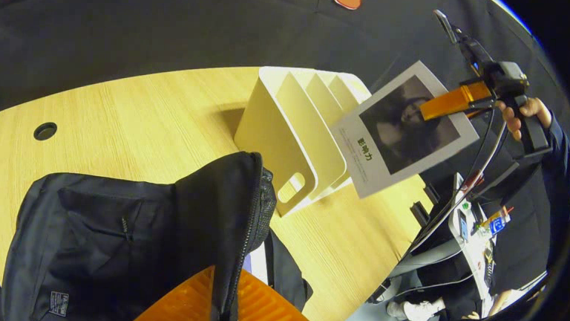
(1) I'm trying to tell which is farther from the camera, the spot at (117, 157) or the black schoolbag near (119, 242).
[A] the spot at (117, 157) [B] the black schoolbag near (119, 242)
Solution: [A]
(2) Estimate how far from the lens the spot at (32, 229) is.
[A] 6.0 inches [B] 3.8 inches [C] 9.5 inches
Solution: [A]
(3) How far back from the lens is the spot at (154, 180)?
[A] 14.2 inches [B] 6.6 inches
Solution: [A]
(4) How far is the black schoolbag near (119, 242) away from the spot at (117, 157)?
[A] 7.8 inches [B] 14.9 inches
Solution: [A]
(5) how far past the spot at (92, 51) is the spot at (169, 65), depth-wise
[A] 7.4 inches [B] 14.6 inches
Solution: [A]
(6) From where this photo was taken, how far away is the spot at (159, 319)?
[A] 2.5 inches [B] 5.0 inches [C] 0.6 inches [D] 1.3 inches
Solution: [A]
